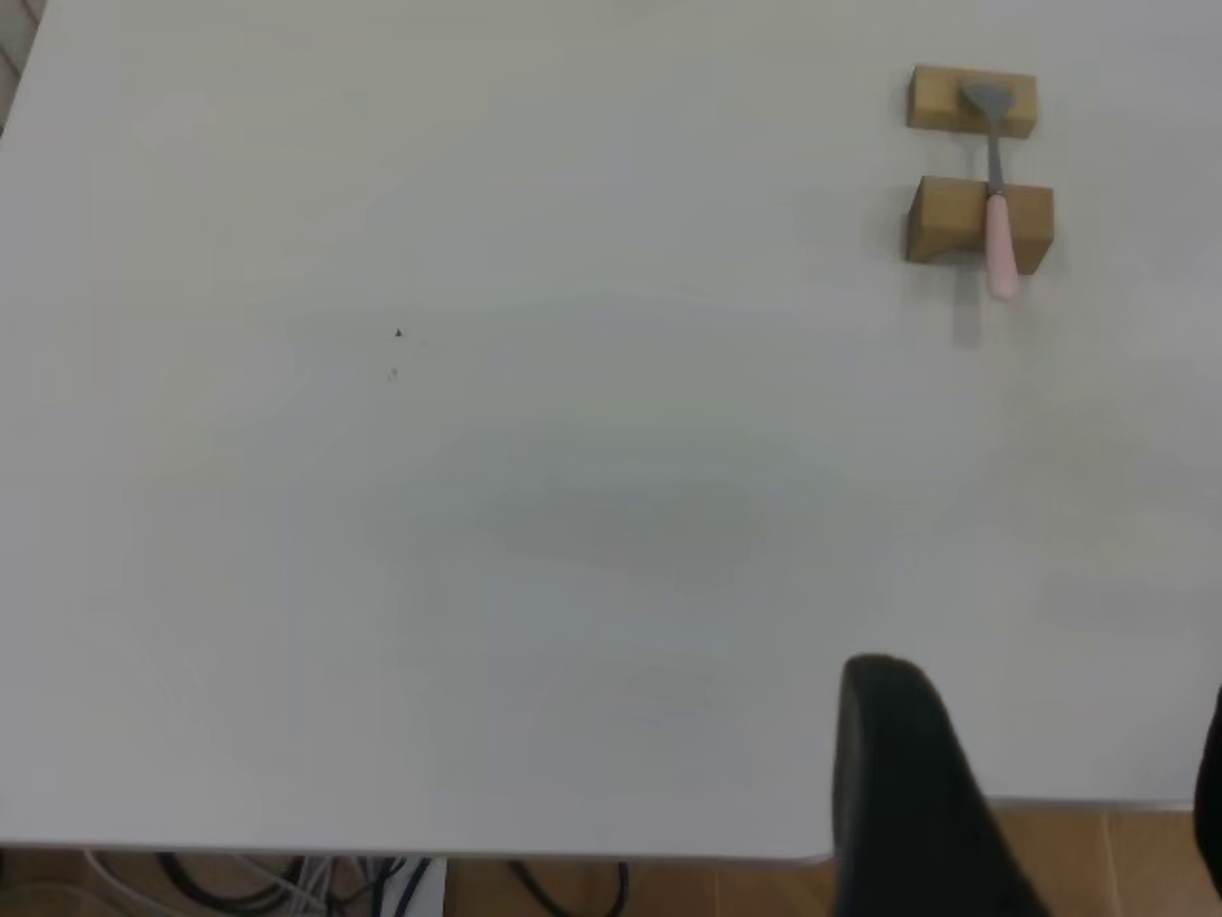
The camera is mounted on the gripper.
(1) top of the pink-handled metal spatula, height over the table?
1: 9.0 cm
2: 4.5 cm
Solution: 2
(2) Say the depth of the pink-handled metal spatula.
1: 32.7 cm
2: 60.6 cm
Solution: 2
